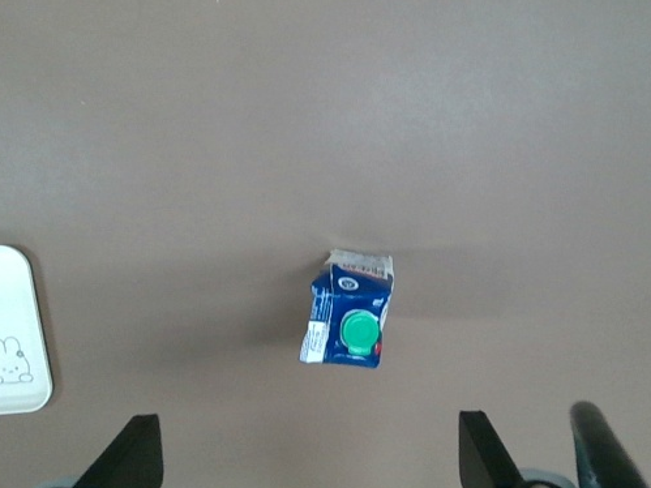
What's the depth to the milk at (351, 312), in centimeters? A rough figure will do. Roughly 42 centimeters.
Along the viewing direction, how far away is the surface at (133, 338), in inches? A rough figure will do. About 26 inches from the camera.
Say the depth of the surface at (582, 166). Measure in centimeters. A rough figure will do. Roughly 57 centimeters.
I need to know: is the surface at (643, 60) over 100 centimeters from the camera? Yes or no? no
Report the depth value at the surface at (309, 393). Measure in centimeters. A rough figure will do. Somewhere near 65 centimeters.
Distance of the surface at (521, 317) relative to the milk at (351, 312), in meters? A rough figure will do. Around 0.29 meters, point to point.
